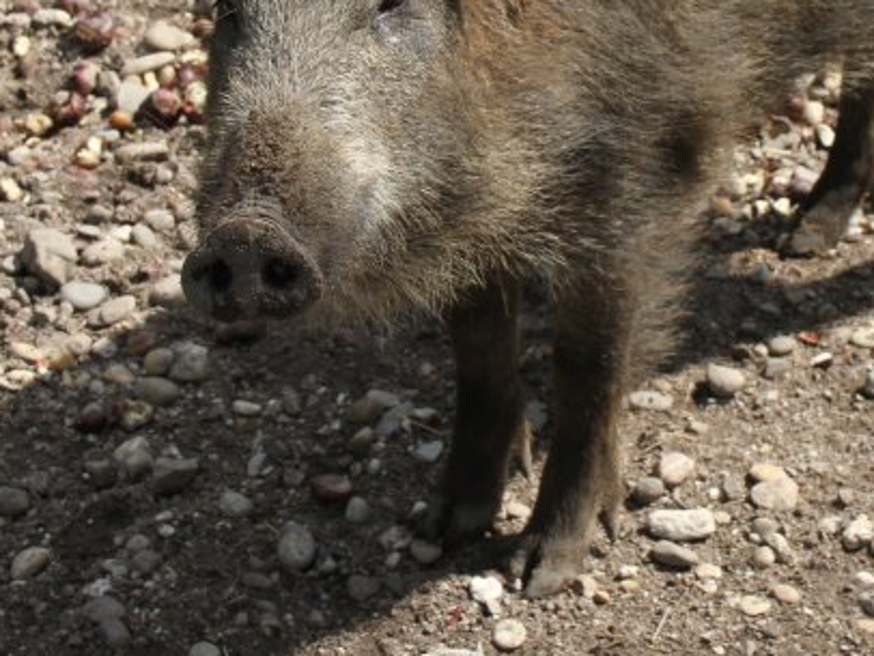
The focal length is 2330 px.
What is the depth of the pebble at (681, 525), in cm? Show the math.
Edge pixels: (645, 525), (717, 525)
Actual size ≈ 14.0 cm
Size in the image = 717 − 645 = 72 px
Distance = focal length × actual size ÷ size in the image = 2330 × 14.0 ÷ 72 = 453.1 cm
